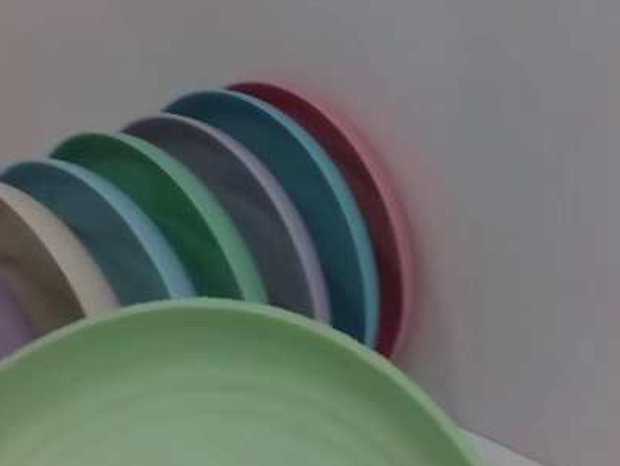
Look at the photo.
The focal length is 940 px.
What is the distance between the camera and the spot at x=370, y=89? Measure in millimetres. Its depth is about 469 mm.
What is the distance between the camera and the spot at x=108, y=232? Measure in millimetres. Its depth is about 403 mm.
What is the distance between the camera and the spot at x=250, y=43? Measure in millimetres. Its depth is about 511 mm.
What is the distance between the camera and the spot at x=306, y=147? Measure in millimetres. Its depth is about 457 mm.
